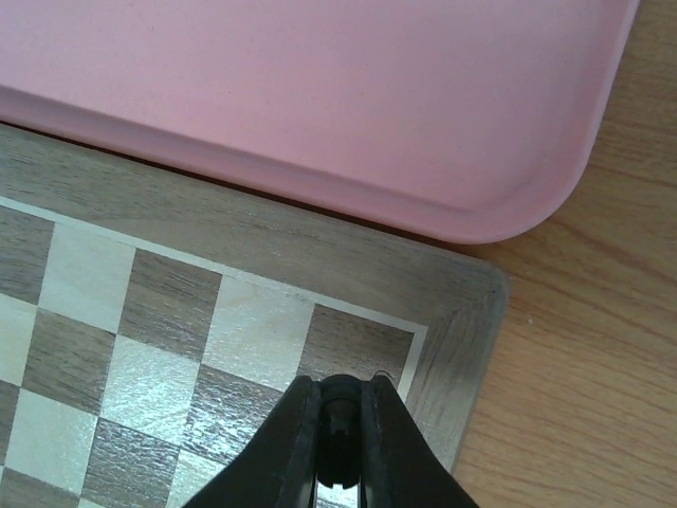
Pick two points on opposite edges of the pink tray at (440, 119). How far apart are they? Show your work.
Actual size: about 19.7 cm
Edge pixels: (8, 121), (600, 121)
Size in the image = 600 - 8 = 592 px
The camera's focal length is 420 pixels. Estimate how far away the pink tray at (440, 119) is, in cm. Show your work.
Distance = focal length * actual size / size in the image = 420 * 19.7 / 592 = 14.0 cm
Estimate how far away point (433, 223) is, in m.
0.132
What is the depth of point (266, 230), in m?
0.127
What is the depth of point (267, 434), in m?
0.063
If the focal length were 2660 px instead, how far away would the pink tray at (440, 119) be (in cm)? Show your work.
Distance = focal length * actual size / size in the image = 2660 * 19.7 / 592 = 88.5 cm
